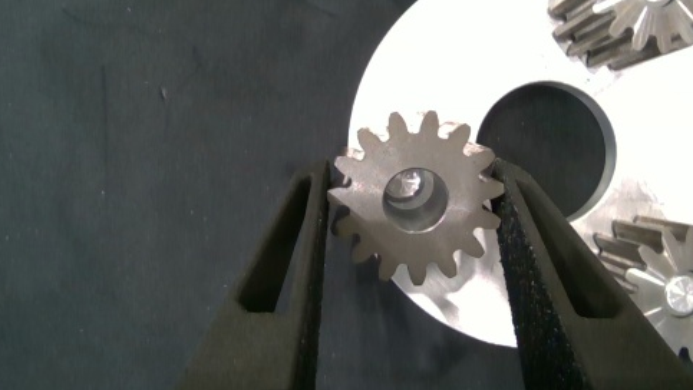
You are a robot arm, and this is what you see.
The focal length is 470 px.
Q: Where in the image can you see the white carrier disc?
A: (657, 102)
